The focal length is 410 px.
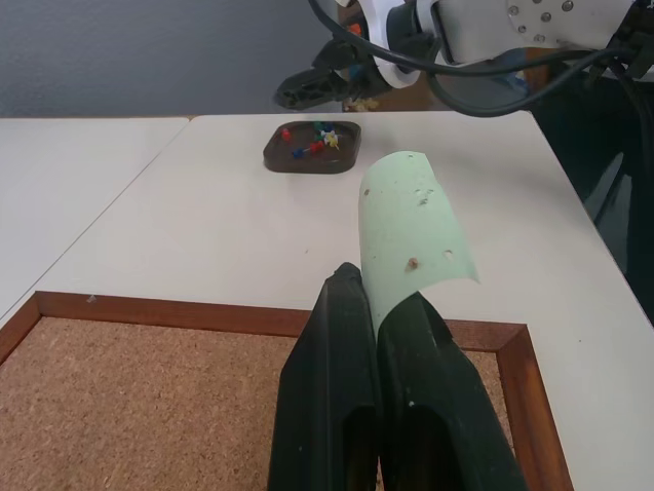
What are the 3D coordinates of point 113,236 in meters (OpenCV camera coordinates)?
(-0.180, -0.007, 0.339)

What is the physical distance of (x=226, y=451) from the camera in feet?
0.602

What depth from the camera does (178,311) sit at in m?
0.231

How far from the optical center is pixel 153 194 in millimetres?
388

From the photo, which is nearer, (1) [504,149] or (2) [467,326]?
(2) [467,326]

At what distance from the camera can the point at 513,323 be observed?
23.6 centimetres

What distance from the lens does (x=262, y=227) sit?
13.10 inches

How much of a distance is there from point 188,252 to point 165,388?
126mm

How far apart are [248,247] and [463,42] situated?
21.1cm

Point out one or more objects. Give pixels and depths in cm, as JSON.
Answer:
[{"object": "green note", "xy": [411, 230], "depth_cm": 7.8}]

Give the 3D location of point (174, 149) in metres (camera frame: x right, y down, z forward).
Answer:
(-0.174, -0.109, 0.459)

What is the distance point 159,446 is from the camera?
18.6cm

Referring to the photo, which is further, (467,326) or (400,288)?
(467,326)

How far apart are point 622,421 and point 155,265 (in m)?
0.296

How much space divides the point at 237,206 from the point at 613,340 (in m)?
0.288

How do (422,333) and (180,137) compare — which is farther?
(180,137)

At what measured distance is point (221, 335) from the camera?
0.233m

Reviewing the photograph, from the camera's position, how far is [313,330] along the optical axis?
0.229 ft
